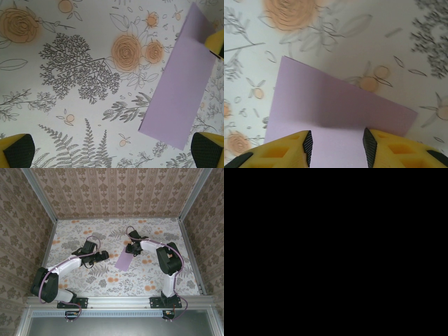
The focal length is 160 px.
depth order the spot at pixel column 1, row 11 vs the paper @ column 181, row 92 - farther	the paper @ column 181, row 92
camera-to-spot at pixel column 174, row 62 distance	22.2 centimetres
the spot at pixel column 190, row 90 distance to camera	24.8 centimetres
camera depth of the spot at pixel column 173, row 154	24.3 centimetres
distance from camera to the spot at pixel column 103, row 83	16.9 centimetres
